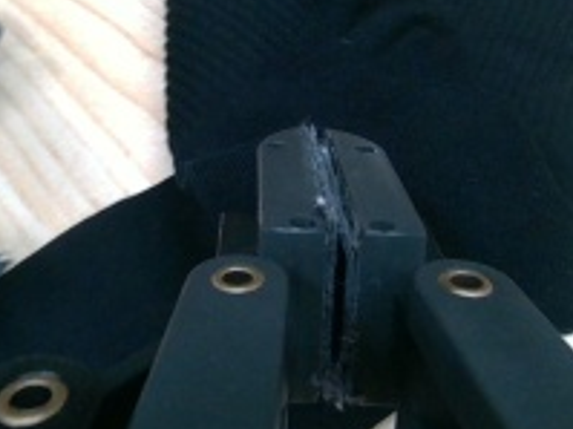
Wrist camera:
Prompt: Find which of the spot at pixel [182, 4] and the spot at pixel [18, 286] lies farther from the camera.
A: the spot at pixel [18, 286]
B: the spot at pixel [182, 4]
Response: B: the spot at pixel [182, 4]

Prompt: Depth check: which is nearer the camera, the spot at pixel [87, 289] or the spot at pixel [15, 145]?
A: the spot at pixel [87, 289]
B: the spot at pixel [15, 145]
Response: A: the spot at pixel [87, 289]

Prompt: Could you tell me how far apart the spot at pixel [15, 145] and the spot at pixel [479, 338] really are?
A: 0.6 in
B: 1.3 in
C: 2.8 in
D: 6.1 in
Response: D: 6.1 in

Prompt: Need depth of the spot at pixel [479, 338] from the camera.
A: 0.3 in
B: 2.6 in
C: 0.6 in
D: 1.2 in
Response: B: 2.6 in

Prompt: How far away from the viewer does the spot at pixel [228, 292] sit?
A: 2.8 in
B: 1.8 in
Response: A: 2.8 in

